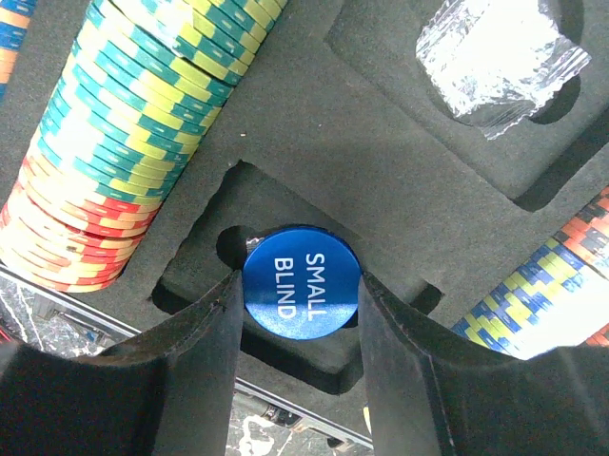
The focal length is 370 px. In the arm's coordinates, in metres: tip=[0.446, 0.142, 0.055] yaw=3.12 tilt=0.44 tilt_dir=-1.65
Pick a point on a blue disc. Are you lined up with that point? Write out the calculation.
Blue disc: pixel (303, 273)
Where the gripper would land: (301, 281)
Offset right in the picture ≈ 0.001 m
Offset up in the picture ≈ 0.008 m
Picture right, in the arm's axes = (cos(yaw), sin(yaw)) = (cos(3.12), sin(3.12)) = (-1.000, 0.022)
Picture up, in the arm's axes = (-sin(yaw), cos(yaw)) = (-0.022, -1.000)
Move = offset right × picture right + offset up × picture up = 0.001 × (-1.000, 0.022) + 0.008 × (-0.022, -1.000) = (-0.001, -0.008) m
Target = tip + move = (0.446, 0.142) + (-0.001, -0.008) = (0.445, 0.134) m
Length of the move = √((-0.001)² + (-0.008)²) = 0.008 m
Lined up (within 0.02 m)? 0.008 < 0.02, so yes
